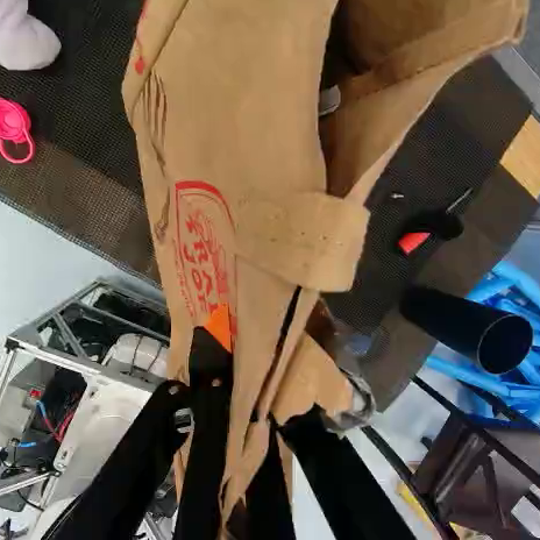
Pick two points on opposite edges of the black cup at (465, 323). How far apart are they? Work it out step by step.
Real size: about 7.5 cm
Opposite edges: (457, 351), (472, 302)
Apparent size = sqrt((472 - 457)^2 + (351 - 302)^2) = 51 px
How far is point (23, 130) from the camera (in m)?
0.380
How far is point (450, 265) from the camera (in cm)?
51.3
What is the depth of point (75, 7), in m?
0.369
